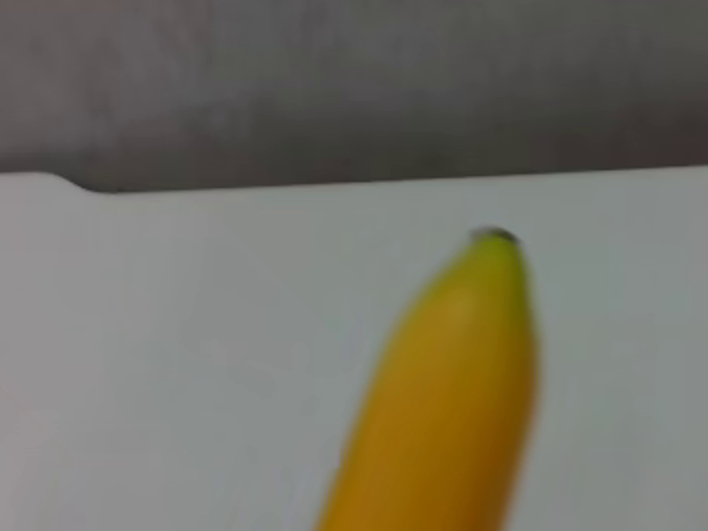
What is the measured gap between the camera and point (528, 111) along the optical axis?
501mm

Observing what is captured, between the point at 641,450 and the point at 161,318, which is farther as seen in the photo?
the point at 161,318

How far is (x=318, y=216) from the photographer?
0.50 m

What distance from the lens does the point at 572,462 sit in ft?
1.16

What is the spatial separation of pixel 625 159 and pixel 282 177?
161 mm

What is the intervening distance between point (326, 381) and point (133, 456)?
0.07 m

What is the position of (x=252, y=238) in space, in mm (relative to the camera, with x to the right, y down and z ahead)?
(-43, -11, 504)

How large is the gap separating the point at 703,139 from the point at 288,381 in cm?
19.6

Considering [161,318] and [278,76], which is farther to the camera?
[278,76]

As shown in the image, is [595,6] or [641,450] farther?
[595,6]

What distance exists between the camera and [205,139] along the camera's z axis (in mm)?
571

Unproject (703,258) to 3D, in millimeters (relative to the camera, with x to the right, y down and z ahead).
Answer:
(121, -2, 419)

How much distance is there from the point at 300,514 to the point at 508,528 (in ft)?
0.21

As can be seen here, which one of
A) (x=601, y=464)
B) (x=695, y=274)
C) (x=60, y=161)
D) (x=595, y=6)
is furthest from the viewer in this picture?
(x=60, y=161)

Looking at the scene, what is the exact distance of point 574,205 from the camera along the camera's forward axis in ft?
1.52

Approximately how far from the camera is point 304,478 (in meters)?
0.38

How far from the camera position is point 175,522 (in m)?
0.37

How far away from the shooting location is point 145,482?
392 mm

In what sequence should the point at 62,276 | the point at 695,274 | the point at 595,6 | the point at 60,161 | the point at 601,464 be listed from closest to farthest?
the point at 601,464 → the point at 695,274 → the point at 595,6 → the point at 62,276 → the point at 60,161

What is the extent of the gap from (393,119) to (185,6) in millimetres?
103

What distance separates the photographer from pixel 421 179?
54.0cm

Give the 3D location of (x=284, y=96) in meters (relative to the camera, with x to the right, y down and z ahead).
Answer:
(-0.031, -0.076, 0.539)

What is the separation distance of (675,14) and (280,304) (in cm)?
18.4
